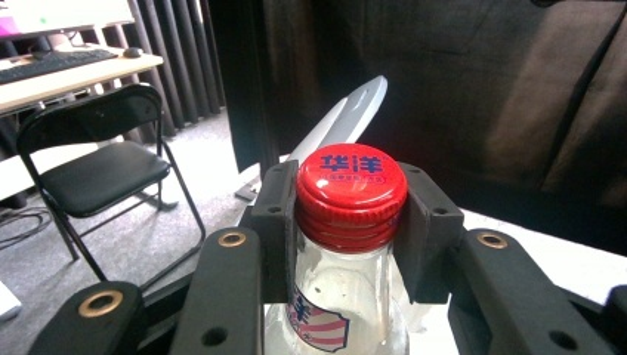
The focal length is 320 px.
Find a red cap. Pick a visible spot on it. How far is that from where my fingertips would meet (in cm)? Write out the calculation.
Where the fingertips would meet: at (340, 199), depth ≈ 11.4 cm
Red cap: at (351, 181), depth ≈ 9.0 cm
Forward = object depth - fingertip depth = 9.0 - 11.4 = -2.4 cm
Right of the fingertips ≈ 0.1 cm
Down from the fingertips ≈ -0.7 cm
Total distance = sqrt(forward^2 + right^2 + down^2) = sqrt((-2.4)^2 + 0.1^2 + (-0.7)^2) = 2.5 cm
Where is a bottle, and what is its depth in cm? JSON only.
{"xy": [340, 318], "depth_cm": 9.4}
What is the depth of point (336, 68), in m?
1.352
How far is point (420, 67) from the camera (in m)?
1.172
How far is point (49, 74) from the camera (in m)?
1.204
